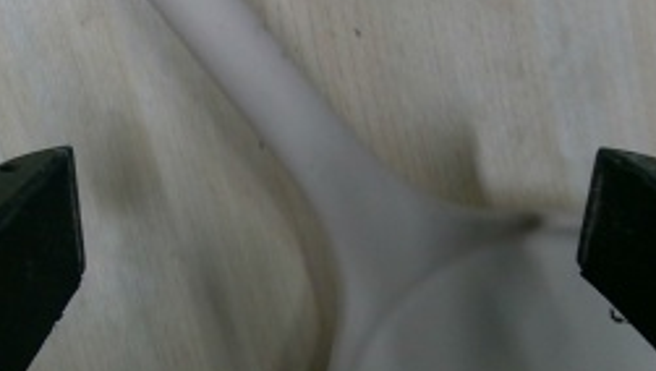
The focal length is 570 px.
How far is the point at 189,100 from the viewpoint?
4.36 inches

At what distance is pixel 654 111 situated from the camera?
0.12 m

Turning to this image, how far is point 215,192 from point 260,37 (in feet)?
0.11

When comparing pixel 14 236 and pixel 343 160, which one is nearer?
pixel 14 236

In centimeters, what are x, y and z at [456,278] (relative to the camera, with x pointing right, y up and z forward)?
(2.7, -1.9, 12.5)

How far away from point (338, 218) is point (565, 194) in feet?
0.16

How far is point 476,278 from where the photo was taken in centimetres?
12.5

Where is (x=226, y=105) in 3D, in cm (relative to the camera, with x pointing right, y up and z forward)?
(-2.1, 1.6, 11.2)

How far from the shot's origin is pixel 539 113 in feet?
0.40

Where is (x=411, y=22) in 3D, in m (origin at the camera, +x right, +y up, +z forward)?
(0.017, 0.033, 0.114)

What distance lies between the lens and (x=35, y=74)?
0.346 feet

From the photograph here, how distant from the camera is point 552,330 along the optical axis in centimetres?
12.9

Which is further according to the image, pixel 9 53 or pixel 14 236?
pixel 9 53

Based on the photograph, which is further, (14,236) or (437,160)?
(437,160)

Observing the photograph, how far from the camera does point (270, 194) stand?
0.384 ft

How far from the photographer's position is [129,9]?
105 millimetres

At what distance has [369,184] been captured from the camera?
11.9 centimetres

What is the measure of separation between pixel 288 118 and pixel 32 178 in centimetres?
5.4

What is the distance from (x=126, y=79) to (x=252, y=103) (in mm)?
25

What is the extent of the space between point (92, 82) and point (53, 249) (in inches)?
1.68

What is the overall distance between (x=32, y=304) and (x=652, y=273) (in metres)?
0.08
